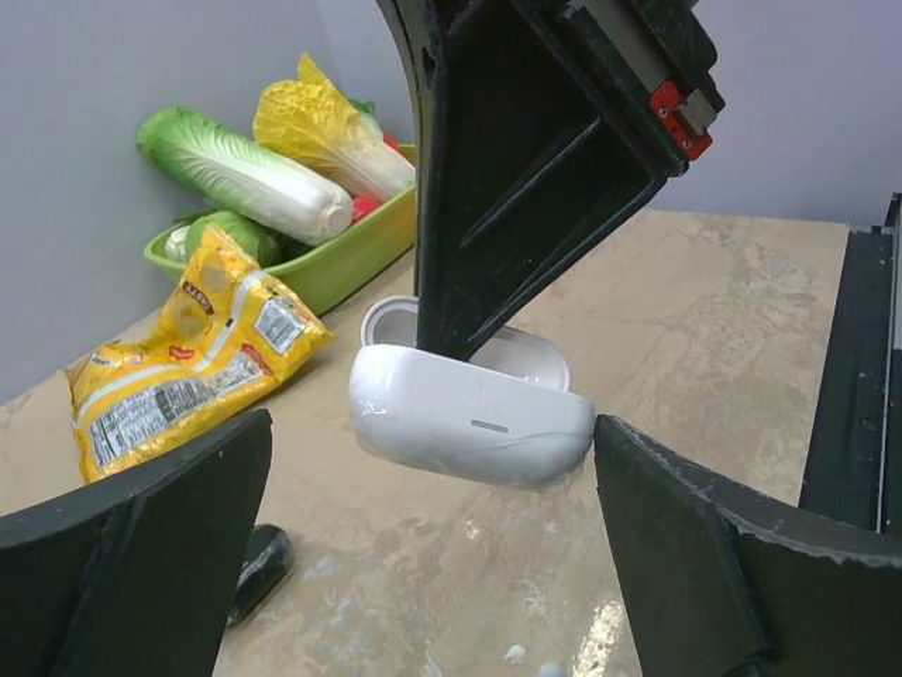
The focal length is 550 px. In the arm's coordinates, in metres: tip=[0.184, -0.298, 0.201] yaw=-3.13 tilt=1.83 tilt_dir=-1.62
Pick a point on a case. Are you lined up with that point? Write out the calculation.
Case: at (471, 416)
Spot straight below the gripper: (429, 433)
Offset right in the picture ≈ 0.014 m
Offset up in the picture ≈ -0.013 m (measured parallel to the ground, though from here the point appears above the landing spot)
Picture right, in the arm's axes = (cos(yaw), sin(yaw)) = (cos(-3.13), sin(-3.13)) = (-1.000, -0.012)
Picture up, in the arm's axes = (-sin(yaw), cos(yaw)) = (0.012, -1.000)
Move = offset right × picture right + offset up × picture up = 0.014 × (-1.000, -0.012) + (-0.013) × (0.012, -1.000) = (-0.014, 0.013) m
New position = tip + move = (0.184, -0.298) + (-0.014, 0.013) = (0.170, -0.285) m
Length of the move = √((-0.014)² + 0.013²) = 0.019 m
Lined up (within 0.02 m)? 0.019 < 0.02, so yes
